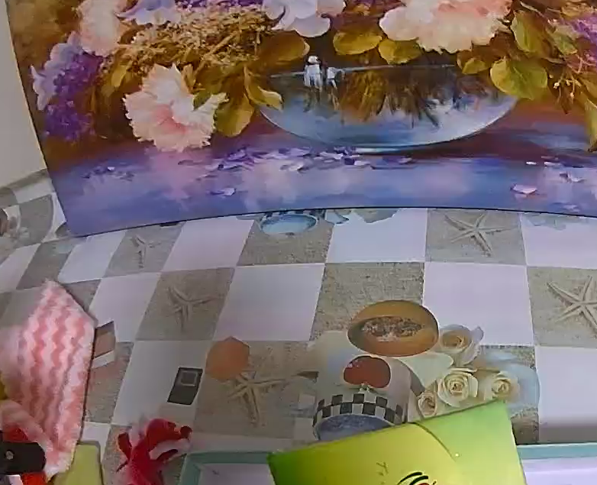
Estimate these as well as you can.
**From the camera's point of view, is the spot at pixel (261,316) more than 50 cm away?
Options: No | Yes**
No

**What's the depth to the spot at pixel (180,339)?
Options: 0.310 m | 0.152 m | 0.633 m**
0.310 m

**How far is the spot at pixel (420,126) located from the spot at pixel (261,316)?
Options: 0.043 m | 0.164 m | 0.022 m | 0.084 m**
0.164 m

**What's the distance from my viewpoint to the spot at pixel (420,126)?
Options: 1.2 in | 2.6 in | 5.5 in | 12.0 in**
12.0 in

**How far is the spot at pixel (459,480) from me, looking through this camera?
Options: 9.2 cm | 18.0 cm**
9.2 cm

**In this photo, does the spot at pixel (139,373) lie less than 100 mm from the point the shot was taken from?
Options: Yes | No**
No

